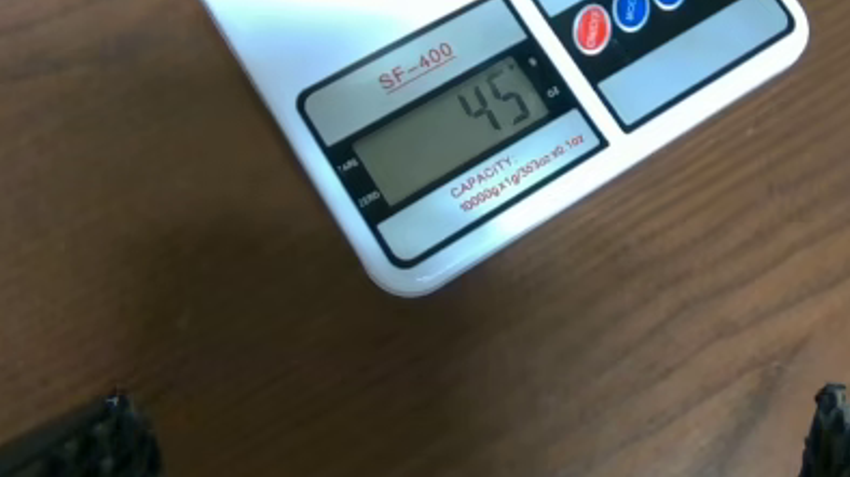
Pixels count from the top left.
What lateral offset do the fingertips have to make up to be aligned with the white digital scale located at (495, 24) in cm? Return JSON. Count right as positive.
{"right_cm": 0.4}
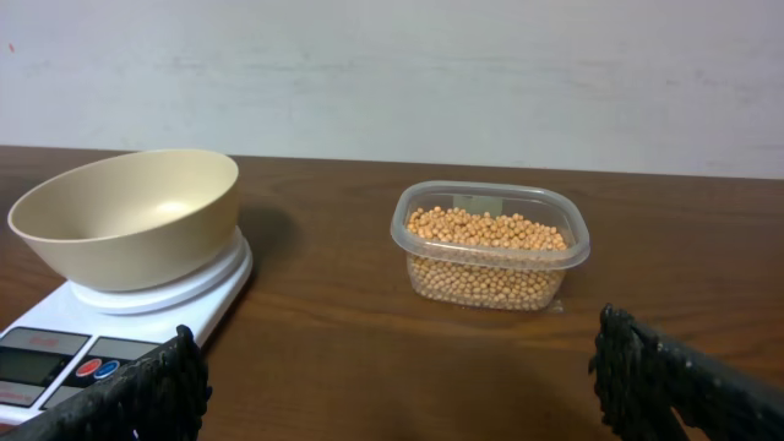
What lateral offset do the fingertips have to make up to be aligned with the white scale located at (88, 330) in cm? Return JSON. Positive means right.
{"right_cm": -23.1}
